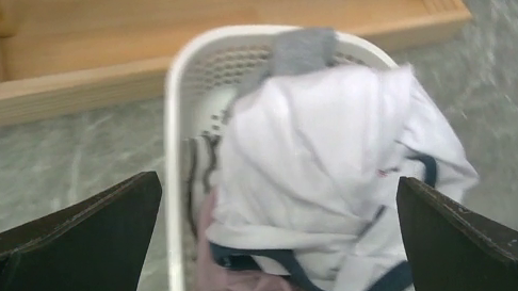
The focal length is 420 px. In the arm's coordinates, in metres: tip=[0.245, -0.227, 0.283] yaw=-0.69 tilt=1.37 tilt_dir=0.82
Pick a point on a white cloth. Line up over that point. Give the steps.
White cloth: at (318, 148)
Where the gripper would land: (208, 270)
Offset right in the image ≈ 0.055 m
Offset up in the image ≈ 0.070 m
Image right, in the arm's axes = (cos(yaw), sin(yaw)) = (cos(-0.69), sin(-0.69)) = (0.771, -0.637)
Image up, in the arm's axes = (-sin(yaw), cos(yaw)) = (0.637, 0.771)
Move = offset right × image right + offset up × image up = 0.055 × (0.771, -0.637) + 0.070 × (0.637, 0.771) = (0.087, 0.019) m
Target = tip + move = (0.245, -0.227) + (0.087, 0.019) = (0.332, -0.208) m
Distance to move = √(0.087² + 0.019²) = 0.089 m
Lined up already (within 0.02 m)? 0.089 ≥ 0.02, so no
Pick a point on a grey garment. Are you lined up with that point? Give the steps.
Grey garment: at (303, 51)
Where the gripper would land: (208, 270)
Offset right in the image ≈ 0.058 m
Offset up in the image ≈ 0.187 m
Image right, in the arm's axes = (cos(yaw), sin(yaw)) = (cos(-0.69), sin(-0.69)) = (0.771, -0.637)
Image up, in the arm's axes = (-sin(yaw), cos(yaw)) = (0.637, 0.771)
Move = offset right × image right + offset up × image up = 0.058 × (0.771, -0.637) + 0.187 × (0.637, 0.771) = (0.164, 0.107) m
Target = tip + move = (0.245, -0.227) + (0.164, 0.107) = (0.409, -0.120) m
Distance to move = √(0.164² + 0.107²) = 0.196 m
Lined up (within 0.02 m)? 0.196 ≥ 0.02, so no
